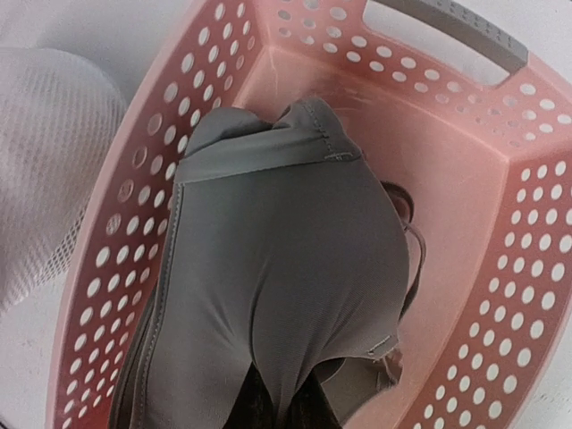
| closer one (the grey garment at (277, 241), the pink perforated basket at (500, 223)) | the grey garment |
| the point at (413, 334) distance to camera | 0.174 metres |
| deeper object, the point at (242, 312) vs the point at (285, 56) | the point at (285, 56) |
